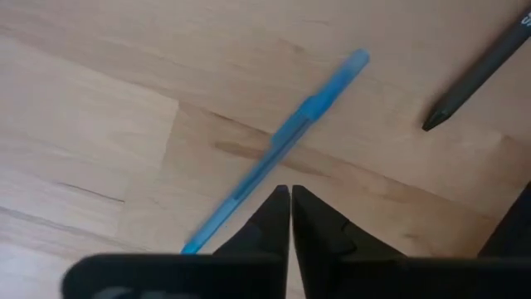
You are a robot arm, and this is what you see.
To line the gripper up with the blue pen at x=278, y=149 in its own frame, it must move 0.3 cm up.
The in-plane displacement between the gripper axis and the black pen at x=481, y=71 amounts to 9.5 cm right and 4.5 cm up.
To be in line with the blue pen at x=278, y=149, the fingertips should slide 0.4 cm left.
The forward offset of the black pen at x=481, y=71 from the gripper's fingertips along the gripper's axis is 4.0 cm.
Only counting the approach direction, the blue pen at x=278, y=149 is forward of the fingertip plane by 4.2 cm.
